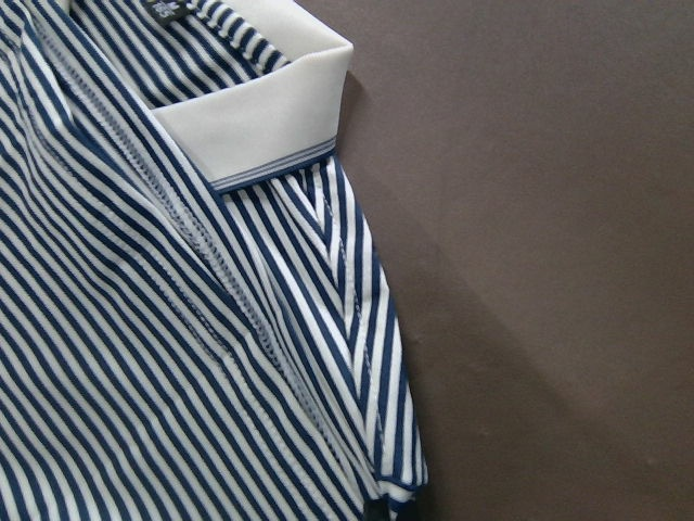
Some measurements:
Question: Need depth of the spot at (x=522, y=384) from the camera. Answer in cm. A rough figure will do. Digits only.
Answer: 18

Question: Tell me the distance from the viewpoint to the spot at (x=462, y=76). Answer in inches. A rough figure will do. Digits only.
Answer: 8

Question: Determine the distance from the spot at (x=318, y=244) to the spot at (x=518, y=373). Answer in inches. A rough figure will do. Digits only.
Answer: 3

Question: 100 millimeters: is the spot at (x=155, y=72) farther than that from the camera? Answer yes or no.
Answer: yes

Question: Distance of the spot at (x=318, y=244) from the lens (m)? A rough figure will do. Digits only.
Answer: 0.19

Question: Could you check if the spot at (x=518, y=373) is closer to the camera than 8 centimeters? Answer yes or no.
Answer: no

